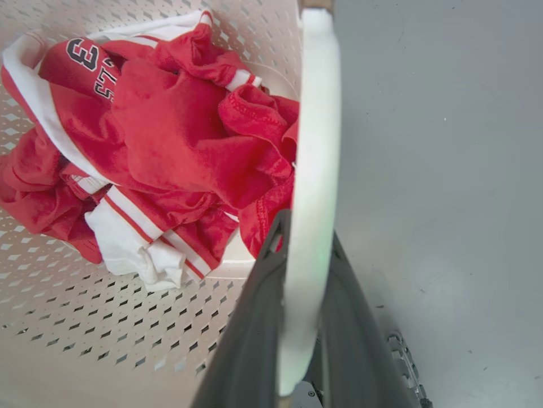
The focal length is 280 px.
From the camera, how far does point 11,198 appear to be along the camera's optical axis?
216 millimetres

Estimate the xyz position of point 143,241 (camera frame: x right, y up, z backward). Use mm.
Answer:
(-93, -27, -211)

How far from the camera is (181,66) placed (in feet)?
0.56

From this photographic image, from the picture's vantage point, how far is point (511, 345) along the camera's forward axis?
0.30 m

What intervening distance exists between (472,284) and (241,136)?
12.43 inches

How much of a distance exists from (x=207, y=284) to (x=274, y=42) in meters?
0.19

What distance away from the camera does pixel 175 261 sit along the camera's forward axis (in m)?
0.22

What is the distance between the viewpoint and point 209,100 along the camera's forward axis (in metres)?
0.17

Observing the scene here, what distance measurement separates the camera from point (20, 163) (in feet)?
0.68

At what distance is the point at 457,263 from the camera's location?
303 millimetres

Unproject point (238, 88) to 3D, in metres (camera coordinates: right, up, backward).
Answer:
(-0.020, 0.069, -0.168)

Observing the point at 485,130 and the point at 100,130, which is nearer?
the point at 100,130

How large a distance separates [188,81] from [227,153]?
48 mm

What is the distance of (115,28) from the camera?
8.48 inches

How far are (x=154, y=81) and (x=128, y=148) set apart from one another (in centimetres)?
4.1

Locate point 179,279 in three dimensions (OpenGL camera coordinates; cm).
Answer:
(-7.2, -5.9, -22.5)

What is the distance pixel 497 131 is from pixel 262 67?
0.27m

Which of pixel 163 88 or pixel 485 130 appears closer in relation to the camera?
pixel 163 88

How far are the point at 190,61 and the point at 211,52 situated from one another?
0.077 feet

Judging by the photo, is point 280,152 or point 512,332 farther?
point 512,332

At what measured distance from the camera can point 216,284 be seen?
0.767 ft
